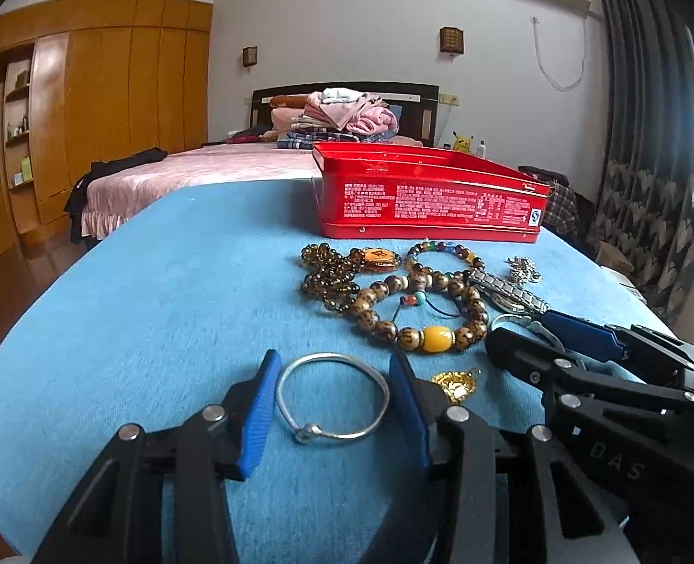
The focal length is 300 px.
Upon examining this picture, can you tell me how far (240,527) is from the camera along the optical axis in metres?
0.060

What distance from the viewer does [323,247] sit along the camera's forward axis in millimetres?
204

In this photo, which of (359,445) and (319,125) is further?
(319,125)

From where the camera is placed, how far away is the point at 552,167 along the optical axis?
73.32 inches

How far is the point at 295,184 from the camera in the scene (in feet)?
1.447

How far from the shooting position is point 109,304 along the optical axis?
0.149 metres

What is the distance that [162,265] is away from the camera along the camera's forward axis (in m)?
0.198

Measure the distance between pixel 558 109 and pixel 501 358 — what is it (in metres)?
2.641

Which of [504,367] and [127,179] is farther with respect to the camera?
[127,179]

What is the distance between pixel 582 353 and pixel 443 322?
0.087 metres

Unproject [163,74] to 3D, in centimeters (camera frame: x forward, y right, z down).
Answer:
(222.4, -204.0, -238.0)

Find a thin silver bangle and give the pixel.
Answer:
[332, 398]

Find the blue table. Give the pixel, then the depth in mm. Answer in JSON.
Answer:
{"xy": [167, 310], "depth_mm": 150}

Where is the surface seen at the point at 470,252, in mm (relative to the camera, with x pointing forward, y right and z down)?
(227, 102, -24)

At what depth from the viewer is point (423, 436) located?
0.071 meters

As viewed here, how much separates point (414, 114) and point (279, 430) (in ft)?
8.431

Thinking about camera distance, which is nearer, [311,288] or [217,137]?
[311,288]

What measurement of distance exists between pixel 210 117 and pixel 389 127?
283.1cm

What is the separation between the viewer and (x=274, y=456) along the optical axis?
0.085m
